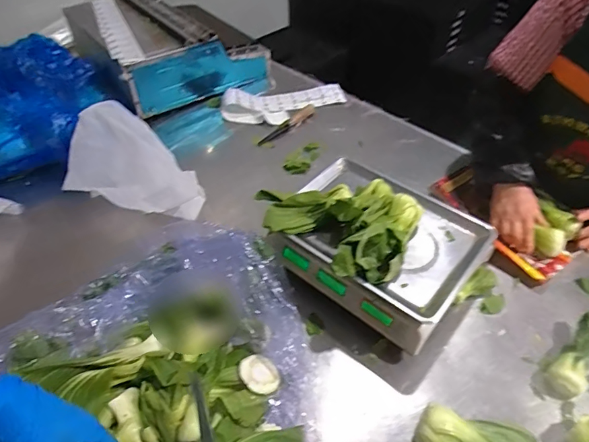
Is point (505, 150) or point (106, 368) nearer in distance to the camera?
point (106, 368)

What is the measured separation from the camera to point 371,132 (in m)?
1.126

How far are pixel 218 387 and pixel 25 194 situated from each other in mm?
718

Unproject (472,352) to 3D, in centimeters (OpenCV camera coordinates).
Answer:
(30.0, 22.1, 72.9)

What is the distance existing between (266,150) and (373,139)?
27.6cm

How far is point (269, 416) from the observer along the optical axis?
65.4 cm

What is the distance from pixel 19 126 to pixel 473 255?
1.051 metres

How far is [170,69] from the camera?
1.158 meters

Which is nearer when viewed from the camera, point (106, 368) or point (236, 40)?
point (106, 368)

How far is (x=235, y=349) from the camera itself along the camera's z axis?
707 mm

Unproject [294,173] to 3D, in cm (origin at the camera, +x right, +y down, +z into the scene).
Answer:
(0.0, -11.6, 106.1)

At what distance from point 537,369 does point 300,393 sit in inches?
15.23

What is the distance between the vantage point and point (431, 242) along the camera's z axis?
763 millimetres

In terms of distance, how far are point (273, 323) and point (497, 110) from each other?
660 millimetres

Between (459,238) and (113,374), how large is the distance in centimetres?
59.1

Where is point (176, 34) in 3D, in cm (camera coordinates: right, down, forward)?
(-32.6, -51.8, 121.1)

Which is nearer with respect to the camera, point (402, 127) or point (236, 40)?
point (402, 127)

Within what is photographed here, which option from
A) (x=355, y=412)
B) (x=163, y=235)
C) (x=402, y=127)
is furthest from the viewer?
(x=402, y=127)

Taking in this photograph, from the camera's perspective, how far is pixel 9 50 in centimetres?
106.3

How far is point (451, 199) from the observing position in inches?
35.03

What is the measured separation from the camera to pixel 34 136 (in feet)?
3.354

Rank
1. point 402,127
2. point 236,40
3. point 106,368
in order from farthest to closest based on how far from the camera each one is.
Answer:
point 236,40 → point 402,127 → point 106,368

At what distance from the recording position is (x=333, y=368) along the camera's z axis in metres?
0.712
